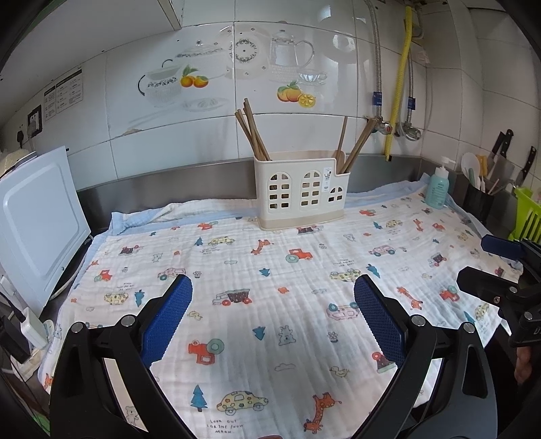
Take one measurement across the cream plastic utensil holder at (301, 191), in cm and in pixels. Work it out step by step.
Physical size ≈ 15.6 cm
Edge pixels: (301, 151), (305, 225)
Apparent size = √((305 - 301)² + (225 - 151)²) = 74 px
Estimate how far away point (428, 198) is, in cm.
51.2
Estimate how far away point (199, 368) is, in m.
0.175
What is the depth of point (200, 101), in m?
0.401
